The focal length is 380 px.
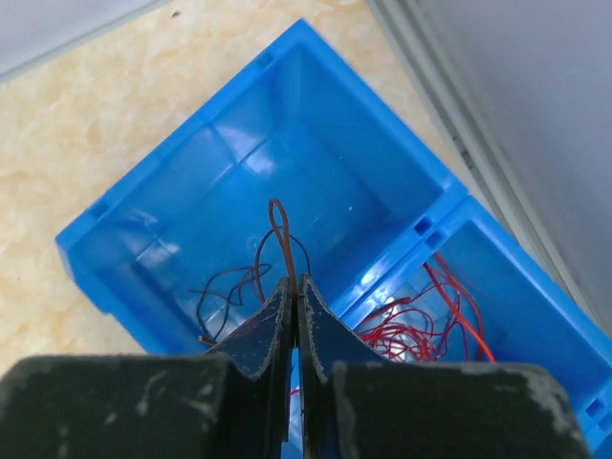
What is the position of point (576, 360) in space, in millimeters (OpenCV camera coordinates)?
(182, 86, 250)

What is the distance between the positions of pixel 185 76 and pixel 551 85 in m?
0.313

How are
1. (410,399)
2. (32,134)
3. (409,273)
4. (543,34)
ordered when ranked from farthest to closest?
1. (32,134)
2. (543,34)
3. (409,273)
4. (410,399)

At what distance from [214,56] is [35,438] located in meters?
0.367

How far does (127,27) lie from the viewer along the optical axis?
34.3cm

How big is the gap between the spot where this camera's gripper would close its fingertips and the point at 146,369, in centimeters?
11.7

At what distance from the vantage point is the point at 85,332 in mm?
325

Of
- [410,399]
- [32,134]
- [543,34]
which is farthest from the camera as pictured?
[32,134]

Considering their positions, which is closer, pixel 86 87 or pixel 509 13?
pixel 509 13

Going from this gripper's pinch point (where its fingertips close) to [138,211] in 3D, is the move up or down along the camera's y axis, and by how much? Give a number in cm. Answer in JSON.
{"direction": "up", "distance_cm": 3.4}

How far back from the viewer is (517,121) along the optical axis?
0.352 m

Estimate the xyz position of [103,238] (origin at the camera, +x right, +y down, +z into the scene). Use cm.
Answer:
(-13.2, 0.4, 24.3)

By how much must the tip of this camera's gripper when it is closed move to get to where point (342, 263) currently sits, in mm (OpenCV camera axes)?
(35, 6, 168)

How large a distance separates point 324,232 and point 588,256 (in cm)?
25.6

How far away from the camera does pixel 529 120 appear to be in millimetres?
338

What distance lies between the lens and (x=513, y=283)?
0.817 feet

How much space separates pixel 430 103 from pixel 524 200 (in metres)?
0.139

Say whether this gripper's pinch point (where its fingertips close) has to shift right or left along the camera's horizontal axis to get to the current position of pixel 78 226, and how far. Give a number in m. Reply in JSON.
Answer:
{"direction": "left", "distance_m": 0.131}

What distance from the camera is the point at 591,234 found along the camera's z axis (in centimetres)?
33.8

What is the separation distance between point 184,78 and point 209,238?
0.149m

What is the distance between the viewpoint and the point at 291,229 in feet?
1.098

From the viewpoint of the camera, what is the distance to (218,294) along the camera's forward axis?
329mm

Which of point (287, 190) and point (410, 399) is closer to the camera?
point (410, 399)

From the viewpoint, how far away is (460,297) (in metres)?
0.335

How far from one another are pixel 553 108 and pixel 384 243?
0.202m

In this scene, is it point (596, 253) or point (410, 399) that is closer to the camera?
point (410, 399)

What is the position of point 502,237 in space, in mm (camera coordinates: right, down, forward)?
(122, 3, 230)
